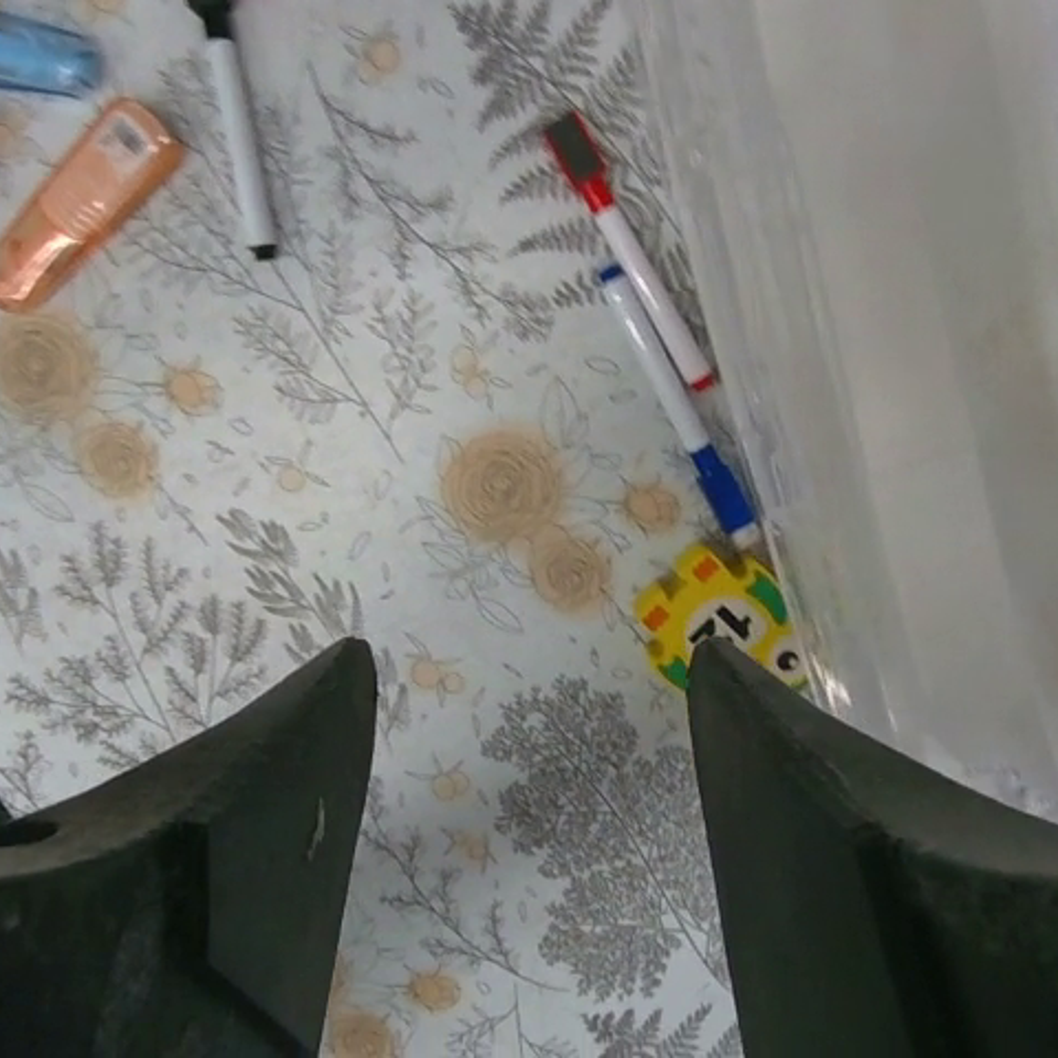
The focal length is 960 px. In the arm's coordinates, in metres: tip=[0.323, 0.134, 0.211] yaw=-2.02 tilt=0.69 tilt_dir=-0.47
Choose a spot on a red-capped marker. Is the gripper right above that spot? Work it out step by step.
Red-capped marker: at (569, 137)
Where the gripper would land: (527, 485)
Offset right in the image ≈ 0.016 m
Offset up in the image ≈ 0.120 m
Image right, in the arm's axes = (cos(yaw), sin(yaw)) = (cos(-2.02), sin(-2.02)) = (-0.434, -0.901)
Image up, in the arm's axes = (-sin(yaw), cos(yaw)) = (0.901, -0.434)
Move = offset right × image right + offset up × image up = 0.016 × (-0.434, -0.901) + 0.120 × (0.901, -0.434) = (0.101, -0.066) m
Target = tip + move = (0.323, 0.134) + (0.101, -0.066) = (0.424, 0.068) m
Distance to move = √(0.101² + (-0.066)²) = 0.121 m
Lined up (within 0.02 m)? 0.121 ≥ 0.02, so no
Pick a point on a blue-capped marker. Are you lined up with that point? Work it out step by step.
Blue-capped marker: at (717, 479)
Where the gripper would land: (527, 485)
Offset right in the image ≈ 0.069 m
Offset up in the image ≈ 0.003 m
Image right, in the arm's axes = (cos(yaw), sin(yaw)) = (cos(-2.02), sin(-2.02)) = (-0.434, -0.901)
Image up, in the arm's axes = (-sin(yaw), cos(yaw)) = (0.901, -0.434)
Move = offset right × image right + offset up × image up = 0.069 × (-0.434, -0.901) + 0.003 × (0.901, -0.434) = (-0.027, -0.063) m
Target = tip + move = (0.323, 0.134) + (-0.027, -0.063) = (0.296, 0.071) m
Distance to move = √((-0.027)² + (-0.063)²) = 0.069 m
Lined up (within 0.02 m)? 0.069 ≥ 0.02, so no
